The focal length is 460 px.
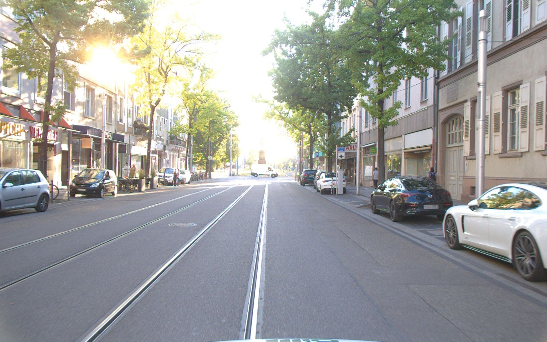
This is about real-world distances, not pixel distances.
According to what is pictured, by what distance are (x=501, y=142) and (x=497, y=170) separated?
1120 millimetres

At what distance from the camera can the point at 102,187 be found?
2430cm

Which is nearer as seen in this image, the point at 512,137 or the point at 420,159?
the point at 512,137

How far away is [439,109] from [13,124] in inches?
905

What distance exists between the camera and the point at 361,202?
77.1ft

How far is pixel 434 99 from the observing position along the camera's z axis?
1002 inches

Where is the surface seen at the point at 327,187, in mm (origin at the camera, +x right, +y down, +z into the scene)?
(3474, 1282, 32311)

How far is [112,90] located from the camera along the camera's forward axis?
39978 millimetres

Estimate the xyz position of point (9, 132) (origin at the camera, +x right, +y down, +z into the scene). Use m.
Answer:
(-14.16, -1.79, 24.27)

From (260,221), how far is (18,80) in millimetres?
19136

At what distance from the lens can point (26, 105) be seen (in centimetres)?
2603

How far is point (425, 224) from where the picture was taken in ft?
46.5

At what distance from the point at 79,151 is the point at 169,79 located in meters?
9.48

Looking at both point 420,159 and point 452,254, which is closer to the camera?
point 452,254

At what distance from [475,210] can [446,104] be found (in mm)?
16440

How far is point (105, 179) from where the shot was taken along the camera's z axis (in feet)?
82.4

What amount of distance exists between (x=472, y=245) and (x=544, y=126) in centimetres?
855

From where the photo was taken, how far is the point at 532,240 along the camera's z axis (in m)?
7.00

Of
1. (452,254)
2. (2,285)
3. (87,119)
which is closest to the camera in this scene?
(2,285)

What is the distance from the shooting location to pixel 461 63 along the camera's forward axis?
2233cm

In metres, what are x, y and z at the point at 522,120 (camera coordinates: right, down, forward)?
(8.94, -1.64, 16.78)

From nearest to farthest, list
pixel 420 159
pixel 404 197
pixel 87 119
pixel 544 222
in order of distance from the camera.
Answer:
pixel 544 222 → pixel 404 197 → pixel 420 159 → pixel 87 119
